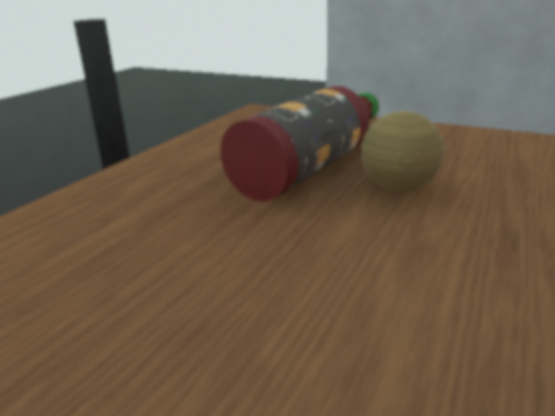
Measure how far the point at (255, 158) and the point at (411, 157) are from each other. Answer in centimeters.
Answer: 11.5 cm.
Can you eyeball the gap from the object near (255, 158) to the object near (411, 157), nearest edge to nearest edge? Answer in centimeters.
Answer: 2.4 cm.
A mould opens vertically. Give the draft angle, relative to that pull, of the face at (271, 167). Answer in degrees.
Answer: 0 degrees.
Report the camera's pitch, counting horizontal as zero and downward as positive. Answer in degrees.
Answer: 26 degrees.
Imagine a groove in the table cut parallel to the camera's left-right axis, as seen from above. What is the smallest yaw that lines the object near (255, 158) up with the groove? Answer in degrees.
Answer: 55 degrees.
